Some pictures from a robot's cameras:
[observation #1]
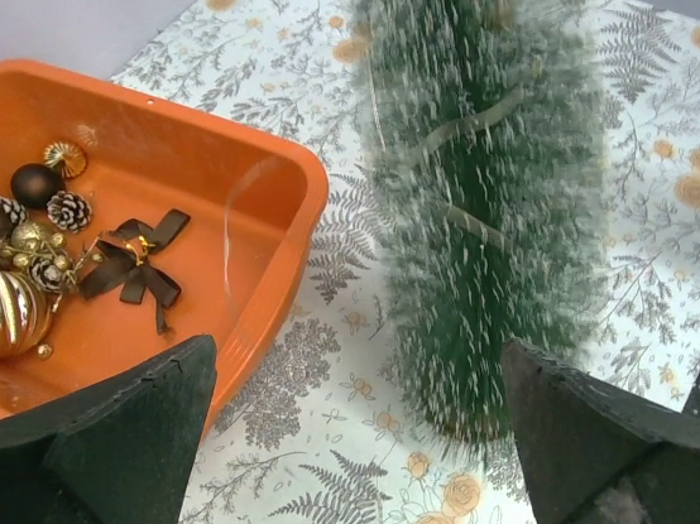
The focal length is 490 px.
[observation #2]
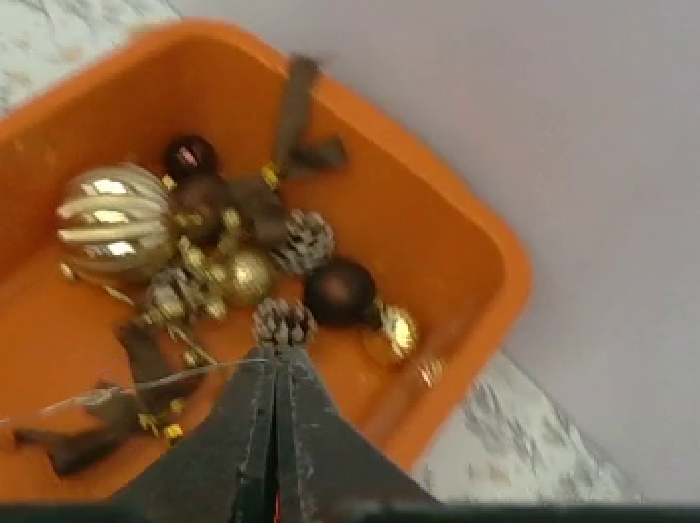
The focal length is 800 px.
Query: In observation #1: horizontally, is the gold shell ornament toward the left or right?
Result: left
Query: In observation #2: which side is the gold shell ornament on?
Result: left
